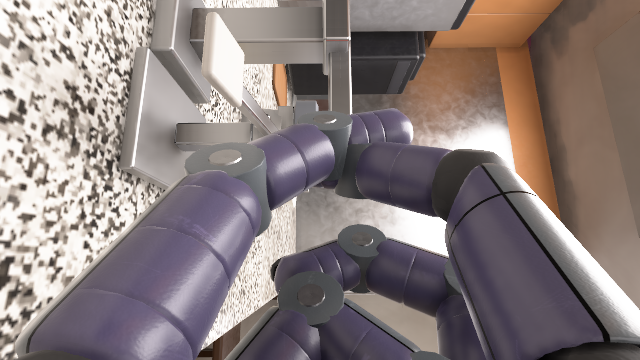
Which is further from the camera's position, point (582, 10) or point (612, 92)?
point (582, 10)

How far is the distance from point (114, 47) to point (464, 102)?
238.0cm

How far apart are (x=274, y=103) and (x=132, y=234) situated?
113.2cm

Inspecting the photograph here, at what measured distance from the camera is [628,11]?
1.75m

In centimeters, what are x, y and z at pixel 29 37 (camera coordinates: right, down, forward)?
(-15.8, -7.8, 18.0)

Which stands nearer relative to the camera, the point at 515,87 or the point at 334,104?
the point at 334,104

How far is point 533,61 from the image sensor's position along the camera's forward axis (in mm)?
2530

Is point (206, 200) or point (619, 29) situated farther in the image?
point (619, 29)

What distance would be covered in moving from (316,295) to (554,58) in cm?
288.3

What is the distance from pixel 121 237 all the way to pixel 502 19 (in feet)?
8.54

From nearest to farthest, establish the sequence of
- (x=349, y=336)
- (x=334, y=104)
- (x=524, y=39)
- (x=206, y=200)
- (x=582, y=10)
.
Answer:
(x=206, y=200), (x=349, y=336), (x=334, y=104), (x=582, y=10), (x=524, y=39)

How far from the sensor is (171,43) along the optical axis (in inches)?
12.08

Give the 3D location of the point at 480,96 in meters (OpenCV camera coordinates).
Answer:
(1.118, -0.582, 2.297)

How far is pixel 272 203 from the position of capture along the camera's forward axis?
94 mm

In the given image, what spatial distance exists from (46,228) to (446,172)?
0.22 m

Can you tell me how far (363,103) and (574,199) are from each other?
1.50 m

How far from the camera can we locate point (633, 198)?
1684 mm

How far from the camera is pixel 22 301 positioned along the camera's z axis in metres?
0.17

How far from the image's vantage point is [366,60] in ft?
4.74

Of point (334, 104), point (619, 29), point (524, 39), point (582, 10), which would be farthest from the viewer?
point (524, 39)

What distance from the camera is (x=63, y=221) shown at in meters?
0.20

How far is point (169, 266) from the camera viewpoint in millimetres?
55

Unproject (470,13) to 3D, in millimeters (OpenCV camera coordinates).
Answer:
(943, -1043, 2067)
